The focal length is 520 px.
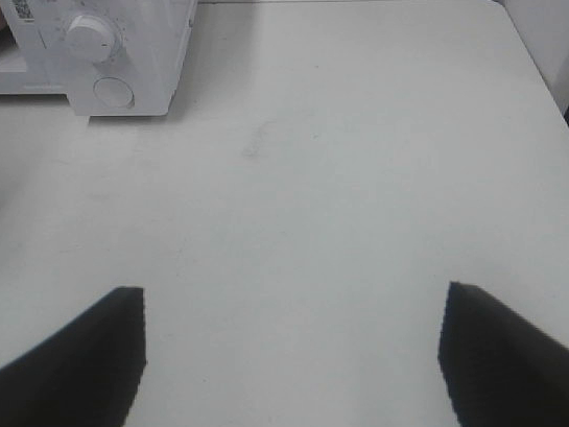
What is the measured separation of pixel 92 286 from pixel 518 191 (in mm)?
370

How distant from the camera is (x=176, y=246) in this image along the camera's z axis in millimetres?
437

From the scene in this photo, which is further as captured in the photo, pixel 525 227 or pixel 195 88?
pixel 195 88

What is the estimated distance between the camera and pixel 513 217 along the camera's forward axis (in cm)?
44.6

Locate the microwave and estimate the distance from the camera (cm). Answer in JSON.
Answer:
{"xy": [138, 10], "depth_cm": 43.0}

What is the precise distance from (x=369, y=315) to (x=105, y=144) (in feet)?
1.005

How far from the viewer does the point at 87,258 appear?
43.3 cm

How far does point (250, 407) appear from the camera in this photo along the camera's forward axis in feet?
1.165

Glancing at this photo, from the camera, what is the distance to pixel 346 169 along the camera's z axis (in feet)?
1.599

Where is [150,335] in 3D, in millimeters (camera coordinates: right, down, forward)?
(-98, 89, 390)

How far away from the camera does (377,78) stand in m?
0.573

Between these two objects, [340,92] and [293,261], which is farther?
[340,92]

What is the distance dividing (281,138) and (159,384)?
0.257m

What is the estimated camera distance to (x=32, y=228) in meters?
0.455

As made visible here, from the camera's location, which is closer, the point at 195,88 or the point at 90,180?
the point at 90,180

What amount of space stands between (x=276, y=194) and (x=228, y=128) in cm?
10.2

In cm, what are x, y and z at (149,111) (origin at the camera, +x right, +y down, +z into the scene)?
(-13.3, -10.2, 51.6)

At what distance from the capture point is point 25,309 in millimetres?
406
